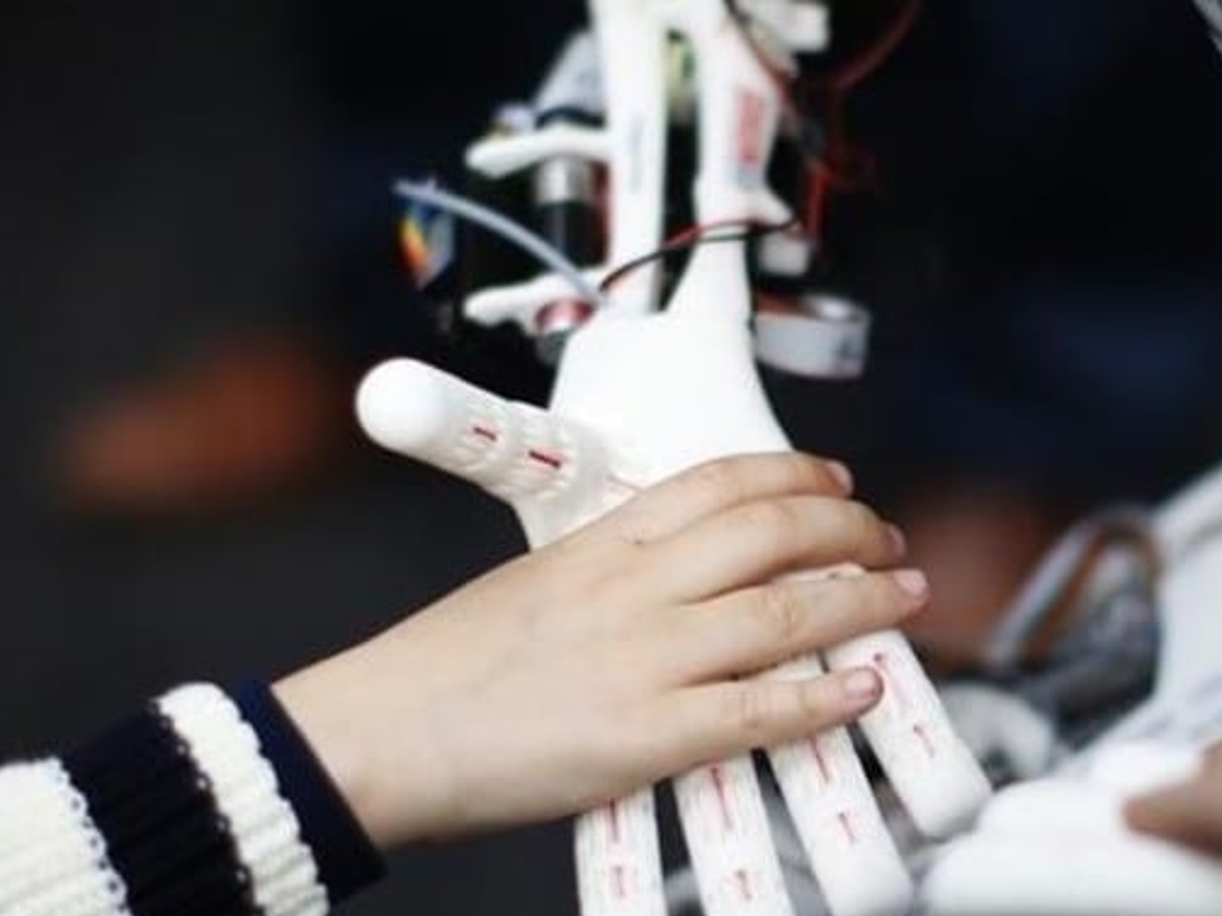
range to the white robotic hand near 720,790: 83 cm.
